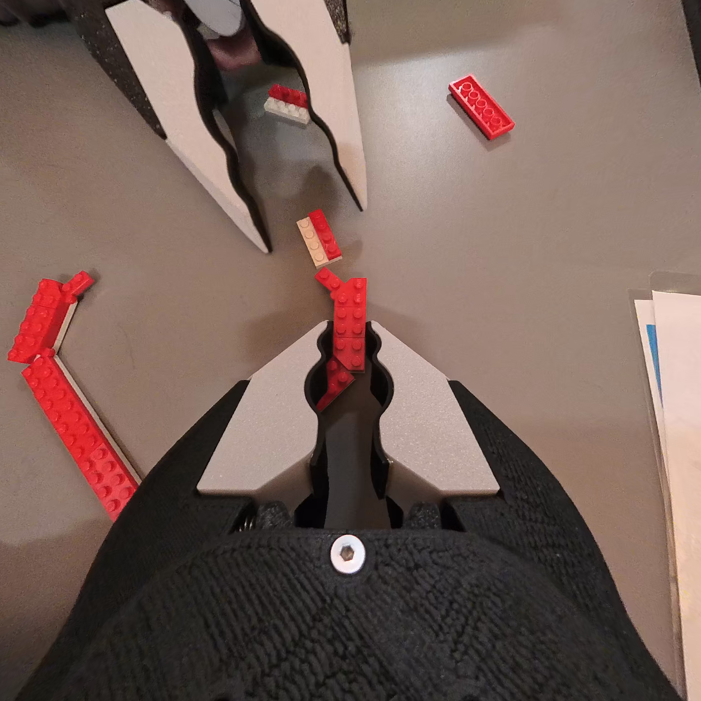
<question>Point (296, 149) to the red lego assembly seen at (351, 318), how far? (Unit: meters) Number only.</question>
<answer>0.126</answer>
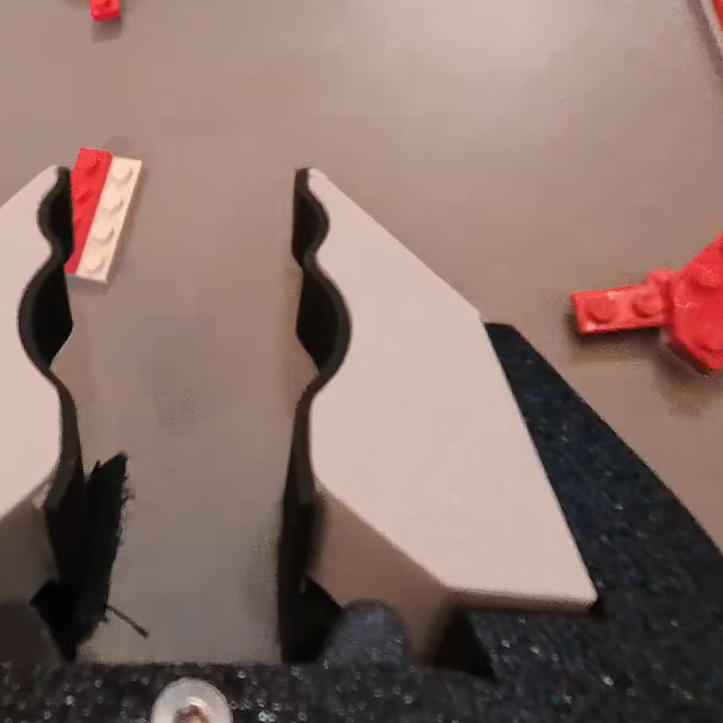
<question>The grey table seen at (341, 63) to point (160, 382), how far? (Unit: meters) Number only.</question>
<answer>0.090</answer>
